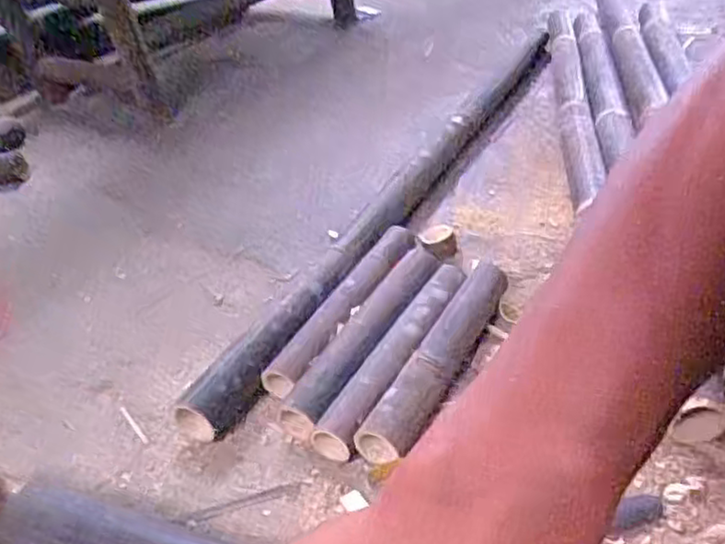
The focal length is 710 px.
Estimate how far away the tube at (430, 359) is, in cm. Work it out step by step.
Edge pixels: (503, 272), (368, 462)
Physical size ≈ 31.0 cm
Apparent size = √((503 - 368)² + (462 - 272)²) = 233 px
Distance from the camera = focal length × physical size / apparent size = 710 × 31.0 / 233 = 94.5 cm
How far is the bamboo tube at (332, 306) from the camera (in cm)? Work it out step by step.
Edge pixels: (405, 228), (267, 393)
Physical size ≈ 31.2 cm
Apparent size = √((405 - 267)² + (393 - 228)²) = 215 px
Distance from the camera = focal length × physical size / apparent size = 710 × 31.2 / 215 = 103.0 cm
